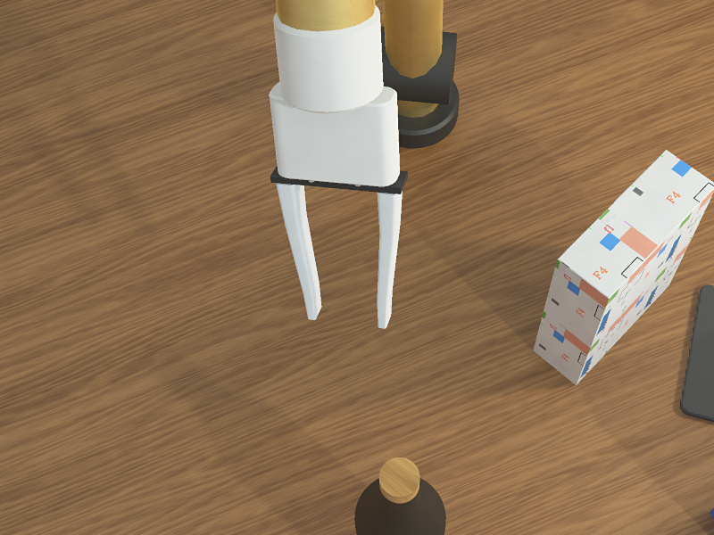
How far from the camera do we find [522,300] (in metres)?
1.18

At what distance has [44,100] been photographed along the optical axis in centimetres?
133.9

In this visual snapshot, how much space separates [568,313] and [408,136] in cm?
33.5

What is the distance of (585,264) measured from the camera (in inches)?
38.00

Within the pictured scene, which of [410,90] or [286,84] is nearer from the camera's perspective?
[286,84]

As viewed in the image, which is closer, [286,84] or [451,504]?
[286,84]

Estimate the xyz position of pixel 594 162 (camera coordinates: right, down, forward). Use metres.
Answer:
(0.280, -0.124, 1.263)

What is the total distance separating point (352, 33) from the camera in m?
0.67

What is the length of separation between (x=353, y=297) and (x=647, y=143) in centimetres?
40.1

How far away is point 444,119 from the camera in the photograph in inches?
49.54

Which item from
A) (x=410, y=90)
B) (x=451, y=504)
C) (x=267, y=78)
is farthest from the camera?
(x=267, y=78)

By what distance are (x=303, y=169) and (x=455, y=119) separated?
1.854 feet

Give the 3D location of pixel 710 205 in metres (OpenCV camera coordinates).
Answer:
(0.406, -0.071, 1.229)

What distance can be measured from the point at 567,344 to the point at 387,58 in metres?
0.37

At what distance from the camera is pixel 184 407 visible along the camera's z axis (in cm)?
114.0

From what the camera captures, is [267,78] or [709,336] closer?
[709,336]

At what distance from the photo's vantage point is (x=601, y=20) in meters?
1.36

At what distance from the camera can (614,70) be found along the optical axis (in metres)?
1.32

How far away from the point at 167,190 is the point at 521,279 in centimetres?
42.8

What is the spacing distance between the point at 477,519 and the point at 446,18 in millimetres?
648

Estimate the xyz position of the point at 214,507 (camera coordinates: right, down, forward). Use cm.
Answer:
(-14.5, 24.4, 108.8)

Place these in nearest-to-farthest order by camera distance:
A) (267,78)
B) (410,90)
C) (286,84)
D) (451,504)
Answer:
(286,84) < (451,504) < (410,90) < (267,78)

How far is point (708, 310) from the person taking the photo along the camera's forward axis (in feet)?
3.80
